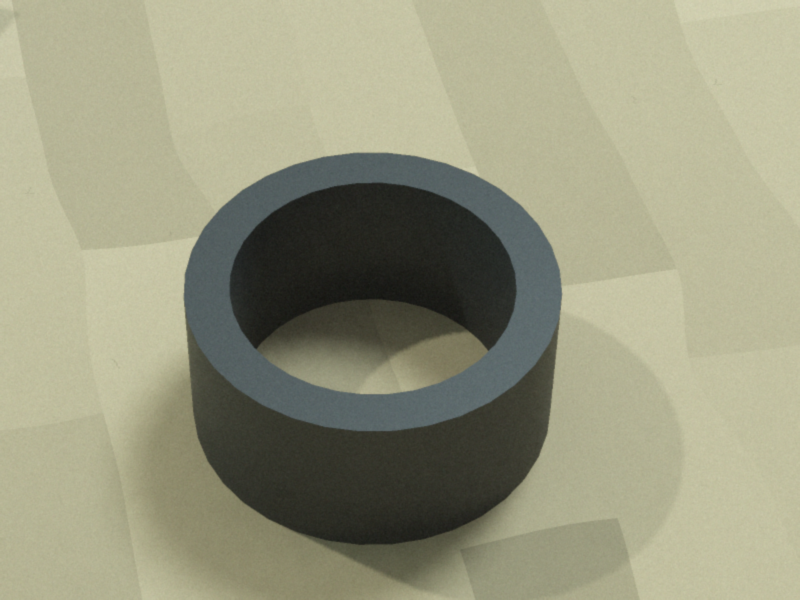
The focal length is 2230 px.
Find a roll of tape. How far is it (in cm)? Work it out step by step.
Pixel: (372, 254)
Endpoints: (373, 152), (373, 544)
Apparent size = 544 - 152 = 392 px
Real size: about 11.0 cm
Distance from the camera = focal length * real size / apparent size = 2230 * 11.0 / 392 = 62.6 cm
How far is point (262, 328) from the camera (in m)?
0.635
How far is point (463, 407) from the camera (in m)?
0.562
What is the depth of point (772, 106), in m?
0.709
